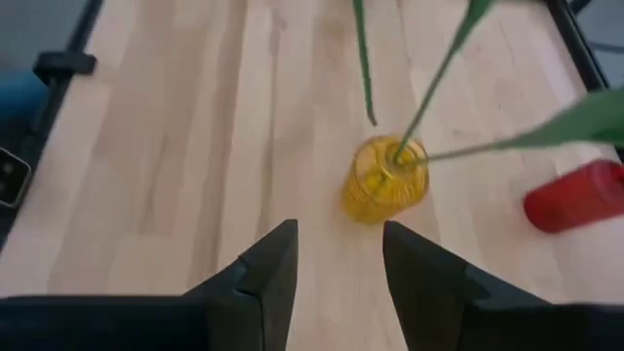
If the red vase @ <579, 200> had been mistakenly moved to exactly where the yellow vase @ <386, 185> is, which way would it need to go back in the image, right or left? Right
Knock the yellow vase @ <386, 185> into the red vase @ <579, 200>: which way does the red vase @ <579, 200> go on camera, left or right? Right
